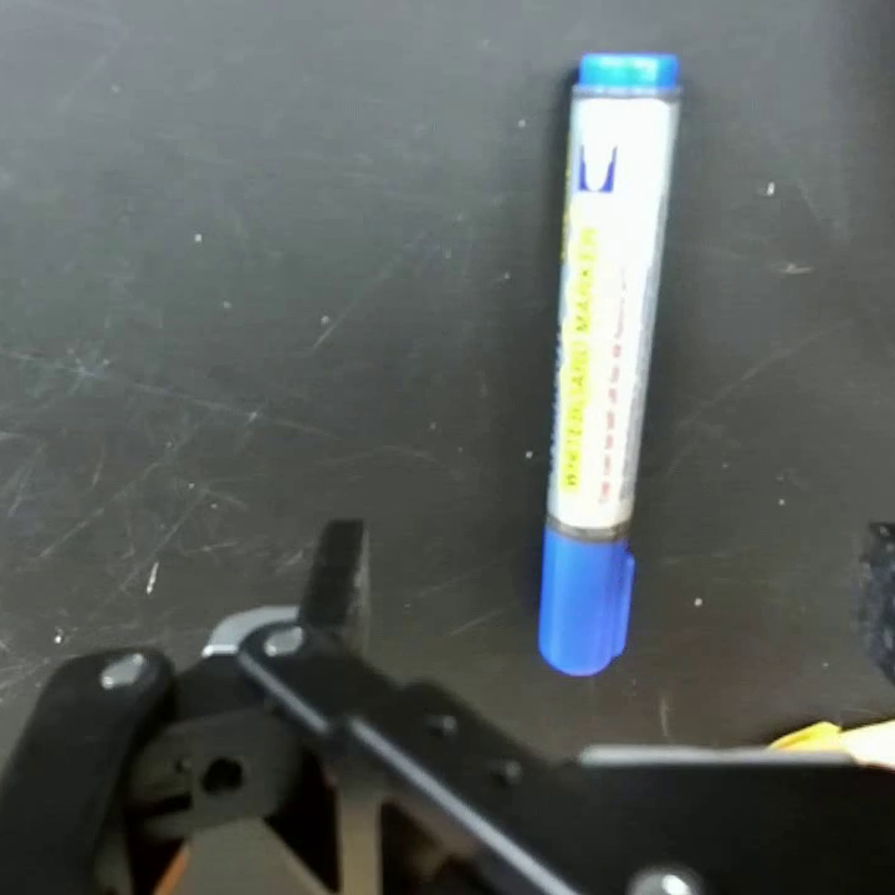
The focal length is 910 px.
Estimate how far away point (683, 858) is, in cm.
7.3
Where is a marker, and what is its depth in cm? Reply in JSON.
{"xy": [605, 336], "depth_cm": 17.0}
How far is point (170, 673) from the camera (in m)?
0.110
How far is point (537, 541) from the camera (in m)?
0.208
